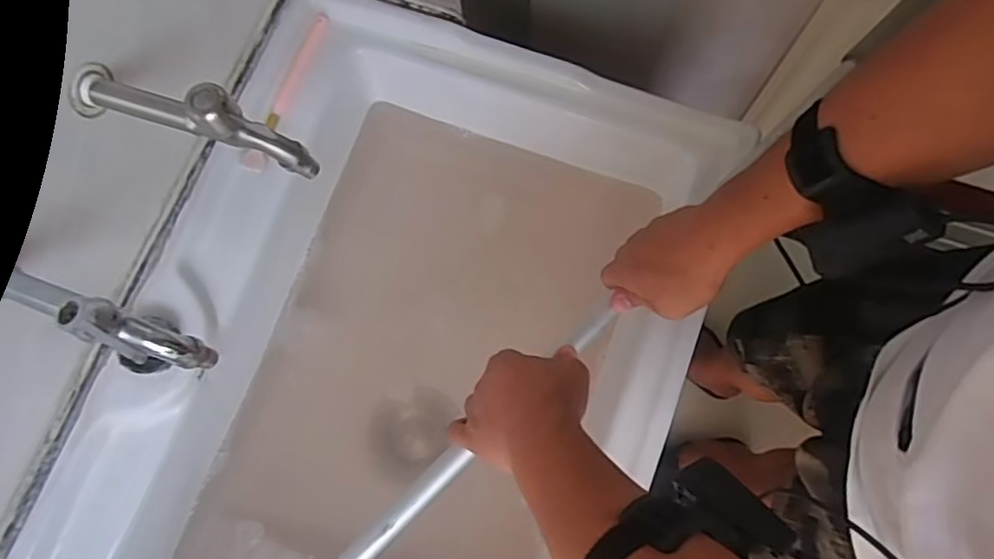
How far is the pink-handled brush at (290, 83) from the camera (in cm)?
65.0
